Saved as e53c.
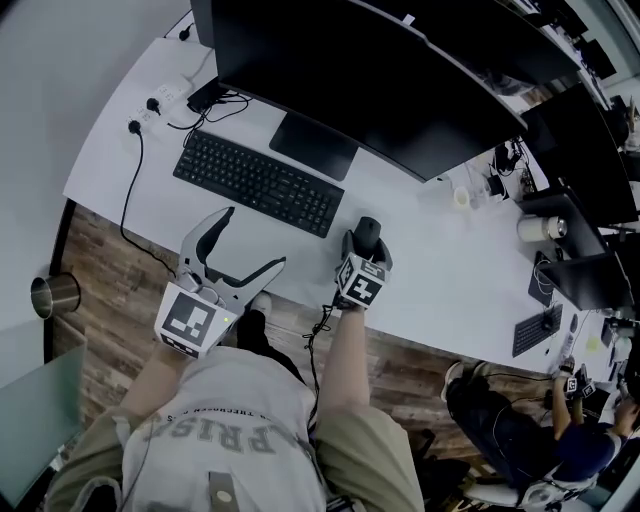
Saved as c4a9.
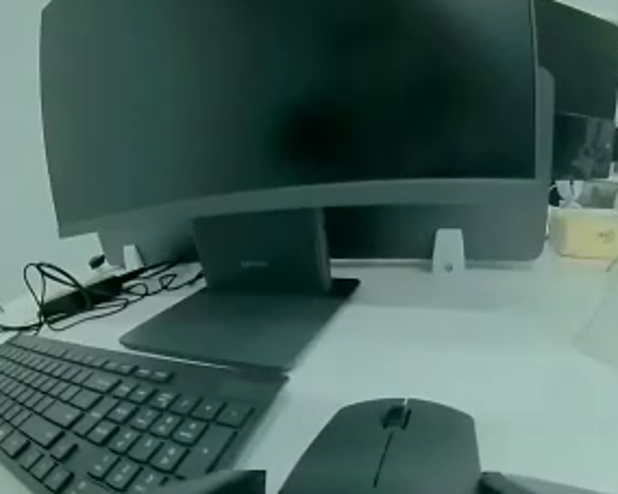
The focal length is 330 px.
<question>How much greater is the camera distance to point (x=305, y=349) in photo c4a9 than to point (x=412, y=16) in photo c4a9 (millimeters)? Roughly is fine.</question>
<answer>61</answer>
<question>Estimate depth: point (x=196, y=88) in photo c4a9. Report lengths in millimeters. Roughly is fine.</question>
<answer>273</answer>
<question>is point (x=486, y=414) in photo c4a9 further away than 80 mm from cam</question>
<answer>Yes.</answer>
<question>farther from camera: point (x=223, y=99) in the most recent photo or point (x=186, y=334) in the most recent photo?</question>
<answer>point (x=186, y=334) in the most recent photo</answer>
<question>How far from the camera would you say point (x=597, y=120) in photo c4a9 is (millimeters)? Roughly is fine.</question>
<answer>553</answer>
